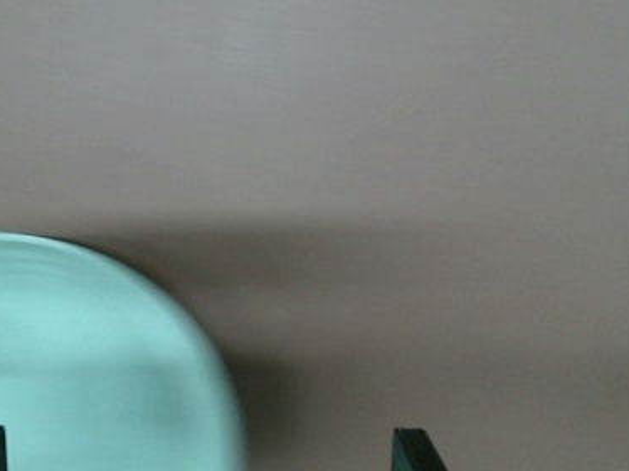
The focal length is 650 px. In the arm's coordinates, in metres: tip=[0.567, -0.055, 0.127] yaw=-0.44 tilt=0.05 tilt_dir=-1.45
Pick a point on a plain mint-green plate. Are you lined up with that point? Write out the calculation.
Plain mint-green plate: pixel (105, 386)
Spot straight below the gripper: (212, 294)
Gap right in the image: about -0.050 m
Gap up in the image: about -0.040 m
Image right, in the arm's axes = (cos(yaw), sin(yaw)) = (cos(-0.44), sin(-0.44)) = (0.905, -0.426)
Image up, in the arm's axes = (-sin(yaw), cos(yaw)) = (0.426, 0.905)
Move = gap right * image right + gap up * image up = -0.050 * (0.905, -0.426) + (-0.040) * (0.426, 0.905) = (-0.062, -0.015) m
Target = tip + move = (0.567, -0.055) + (-0.062, -0.015) = (0.505, -0.070) m
Length of the move = sqrt((-0.062)^2 + (-0.015)^2) = 0.064 m
Lined up (within 0.02 m)? 0.064 >= 0.02, so no
